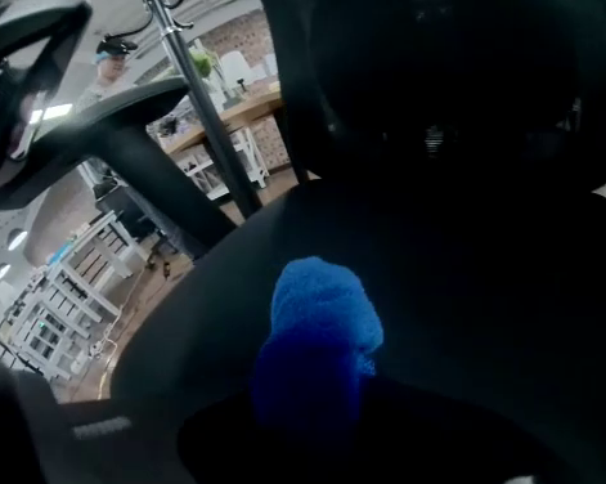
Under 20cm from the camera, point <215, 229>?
nope
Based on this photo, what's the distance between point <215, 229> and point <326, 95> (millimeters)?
236mm
